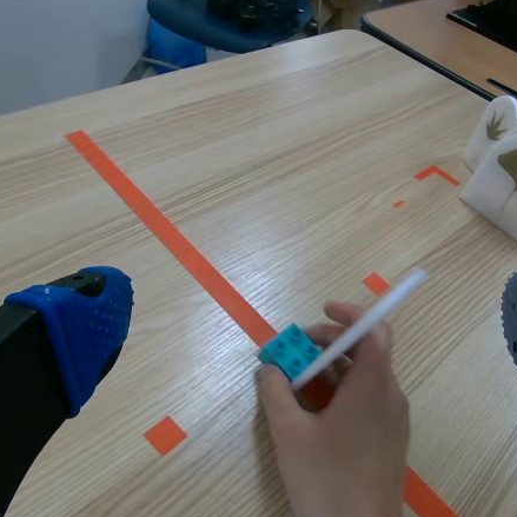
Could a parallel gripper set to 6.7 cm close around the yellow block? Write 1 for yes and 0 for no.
I don't see the yellow block anywhere in the frame.
